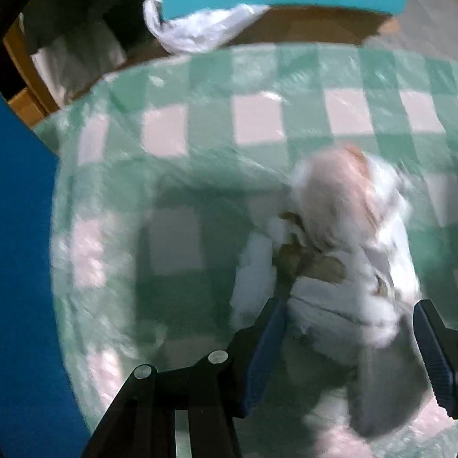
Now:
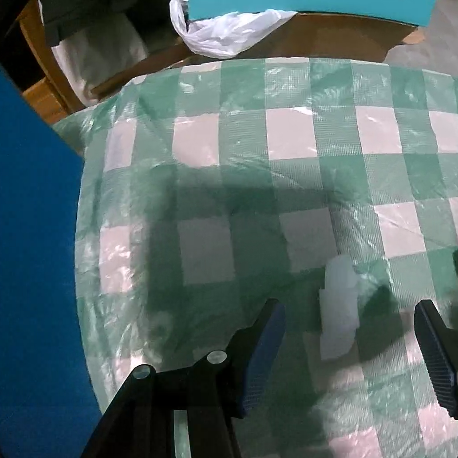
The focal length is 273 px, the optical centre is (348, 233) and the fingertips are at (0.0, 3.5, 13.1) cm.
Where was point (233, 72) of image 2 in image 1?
[201, 63]
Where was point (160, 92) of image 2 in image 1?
[130, 87]
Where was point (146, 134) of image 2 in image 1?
[117, 128]
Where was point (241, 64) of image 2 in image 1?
[209, 55]
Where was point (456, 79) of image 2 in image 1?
[427, 59]
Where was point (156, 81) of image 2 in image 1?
[127, 77]
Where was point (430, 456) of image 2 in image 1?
[423, 449]
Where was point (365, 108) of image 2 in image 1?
[334, 91]
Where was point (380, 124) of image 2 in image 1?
[350, 106]
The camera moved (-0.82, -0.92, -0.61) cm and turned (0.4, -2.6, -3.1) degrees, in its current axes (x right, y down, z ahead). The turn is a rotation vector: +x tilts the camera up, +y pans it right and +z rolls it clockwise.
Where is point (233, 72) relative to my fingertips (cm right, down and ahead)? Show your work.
Same point in image 1: (201, 63)
Lens distortion: too large to triangulate
Depth ≈ 14.5 cm
Right of the camera ≈ -7.5 cm
Down from the camera ≈ -10.6 cm
From the fingertips = (right, down, depth) - fingertips = (-7.5, -10.6, 14.5) - (0.0, 3.5, 13.1) = (-7.5, -14.1, 1.4) cm
Would closing now pinch that exact spot? no
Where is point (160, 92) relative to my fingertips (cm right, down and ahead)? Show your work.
Same point in image 1: (130, 87)
Lens distortion: too large to triangulate
Depth ≈ 12.8 cm
Right of the camera ≈ -12.2 cm
Down from the camera ≈ -9.2 cm
From the fingertips = (right, down, depth) - fingertips = (-12.2, -9.2, 12.8) - (0.0, 3.5, 13.1) = (-12.2, -12.7, -0.3) cm
Would closing now pinch that exact spot? no
